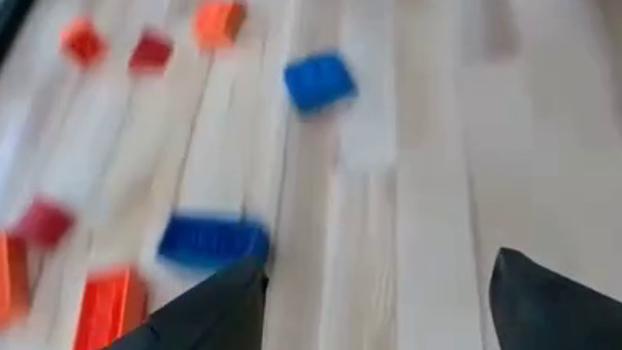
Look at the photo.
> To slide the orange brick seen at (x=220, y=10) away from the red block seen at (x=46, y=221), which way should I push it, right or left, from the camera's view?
Right.
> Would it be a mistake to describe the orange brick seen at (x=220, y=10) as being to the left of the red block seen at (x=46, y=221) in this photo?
Yes.
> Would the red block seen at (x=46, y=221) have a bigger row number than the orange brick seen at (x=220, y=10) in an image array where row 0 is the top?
Yes.
